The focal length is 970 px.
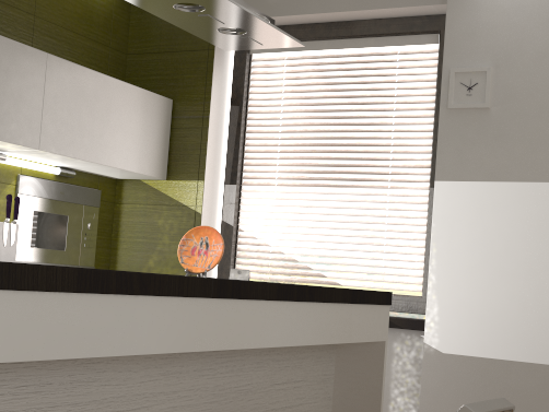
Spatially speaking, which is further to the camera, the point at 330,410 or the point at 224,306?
the point at 330,410

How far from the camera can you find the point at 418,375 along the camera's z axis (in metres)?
4.47

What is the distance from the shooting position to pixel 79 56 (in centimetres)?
496

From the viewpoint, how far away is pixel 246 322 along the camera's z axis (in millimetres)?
2780

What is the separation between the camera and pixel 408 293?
15239 millimetres

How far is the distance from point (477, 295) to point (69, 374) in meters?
2.36

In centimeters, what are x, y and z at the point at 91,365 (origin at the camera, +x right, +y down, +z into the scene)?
(-47, 41, 245)

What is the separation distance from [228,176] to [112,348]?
3.03 meters

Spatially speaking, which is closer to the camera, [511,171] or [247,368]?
[247,368]

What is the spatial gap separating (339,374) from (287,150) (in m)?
1.52

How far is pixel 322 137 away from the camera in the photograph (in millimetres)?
5005

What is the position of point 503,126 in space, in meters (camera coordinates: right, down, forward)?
(0.99, -0.34, 4.31)

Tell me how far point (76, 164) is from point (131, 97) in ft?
1.47

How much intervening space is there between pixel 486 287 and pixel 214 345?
197 centimetres

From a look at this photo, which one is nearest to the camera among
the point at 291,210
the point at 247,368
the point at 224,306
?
the point at 224,306

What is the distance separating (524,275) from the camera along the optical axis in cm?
420

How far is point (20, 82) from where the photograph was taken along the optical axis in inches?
160

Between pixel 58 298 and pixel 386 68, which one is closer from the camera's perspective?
pixel 58 298

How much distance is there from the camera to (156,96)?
503cm

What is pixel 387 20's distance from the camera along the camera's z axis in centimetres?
488

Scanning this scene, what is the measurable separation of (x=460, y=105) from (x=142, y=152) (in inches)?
62.9

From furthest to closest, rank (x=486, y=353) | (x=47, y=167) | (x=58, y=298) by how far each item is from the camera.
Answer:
(x=47, y=167) > (x=486, y=353) > (x=58, y=298)

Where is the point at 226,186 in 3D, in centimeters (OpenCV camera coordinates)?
(-26, -10, 517)
